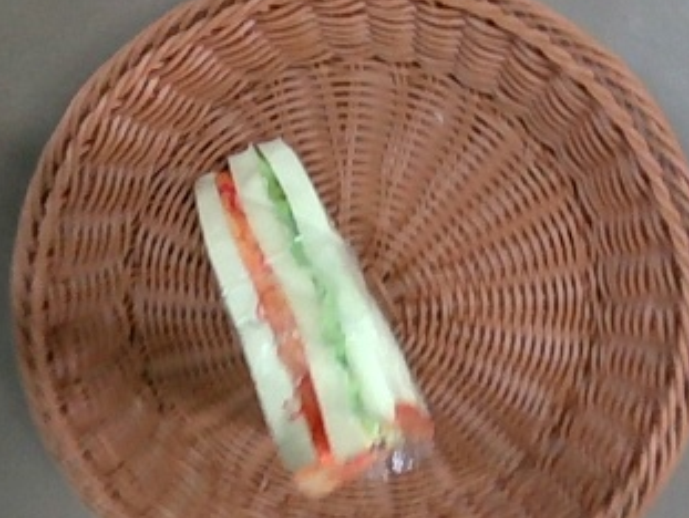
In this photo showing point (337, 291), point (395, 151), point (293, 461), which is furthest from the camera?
point (395, 151)

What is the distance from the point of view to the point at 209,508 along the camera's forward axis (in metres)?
0.404

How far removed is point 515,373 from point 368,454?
0.419 feet

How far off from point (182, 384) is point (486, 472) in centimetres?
15.2

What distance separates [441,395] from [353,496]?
6.8 centimetres

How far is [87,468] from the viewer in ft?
1.246

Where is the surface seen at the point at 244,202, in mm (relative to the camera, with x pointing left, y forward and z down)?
(41, 357, -23)

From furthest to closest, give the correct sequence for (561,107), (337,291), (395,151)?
(395,151) > (561,107) > (337,291)

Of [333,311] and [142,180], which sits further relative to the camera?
[142,180]

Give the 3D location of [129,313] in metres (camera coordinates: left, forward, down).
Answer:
(0.103, 0.410, 0.026)

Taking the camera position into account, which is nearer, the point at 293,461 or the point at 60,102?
the point at 293,461

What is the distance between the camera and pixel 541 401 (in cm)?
40.0

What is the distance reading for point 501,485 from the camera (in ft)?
1.330

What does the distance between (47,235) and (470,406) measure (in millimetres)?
204

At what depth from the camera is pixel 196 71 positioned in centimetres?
36.1

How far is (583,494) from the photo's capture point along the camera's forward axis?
376 mm

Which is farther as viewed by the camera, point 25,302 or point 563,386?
point 563,386

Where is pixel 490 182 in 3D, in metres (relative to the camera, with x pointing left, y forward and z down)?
(-0.064, 0.382, -0.033)

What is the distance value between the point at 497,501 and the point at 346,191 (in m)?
0.162

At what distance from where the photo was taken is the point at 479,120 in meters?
0.381

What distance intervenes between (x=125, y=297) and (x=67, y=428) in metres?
0.067

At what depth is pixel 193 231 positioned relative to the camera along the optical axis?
1.307 feet

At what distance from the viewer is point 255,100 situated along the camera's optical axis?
387 millimetres
